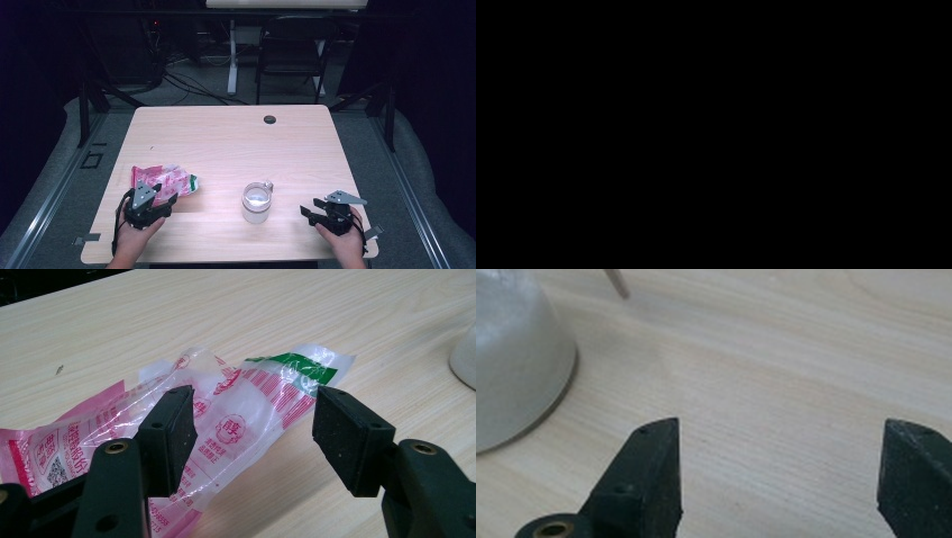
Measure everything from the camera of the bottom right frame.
(1) From the viewpoint of this shot, is the spot at pixel (654,347) under 0.1m away?
1. Yes
2. No
Solution: 2
(2) Distance of the spot at pixel (526,271) from the lens?
1. 0.17m
2. 0.29m
Solution: 1
(3) which one is more distant the spot at pixel (865,398) or the spot at pixel (643,294)
1. the spot at pixel (643,294)
2. the spot at pixel (865,398)
Solution: 1
(4) Say how far the spot at pixel (629,477) is from the spot at pixel (865,398).
1. 0.22m
2. 0.11m
Solution: 2
(5) What distance is the spot at pixel (853,441) from the camera at?
1. 0.33m
2. 0.71m
3. 0.15m
4. 0.07m
Solution: 3
